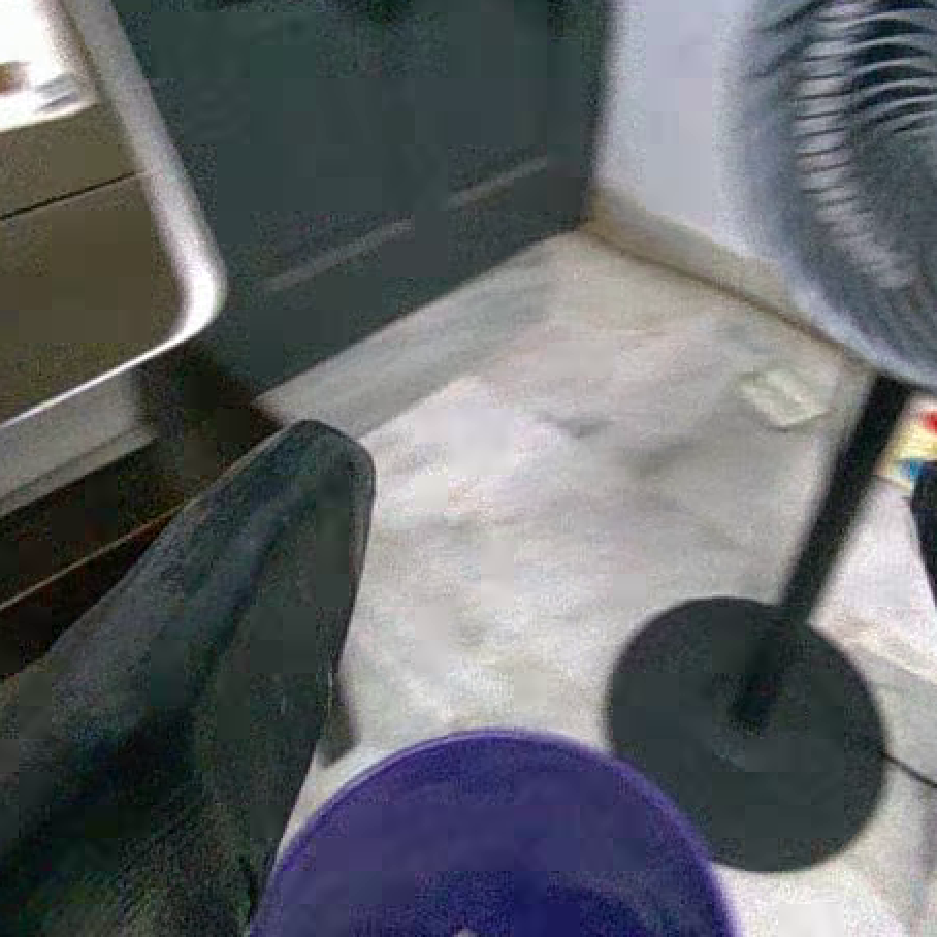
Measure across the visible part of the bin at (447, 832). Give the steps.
Actual size ≈ 22.7 cm
Edges: (300, 832), (692, 832)
Size in the image = 692 − 300 = 392 px
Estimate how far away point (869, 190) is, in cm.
40.4
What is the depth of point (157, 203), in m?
0.415
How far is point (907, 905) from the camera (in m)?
0.759
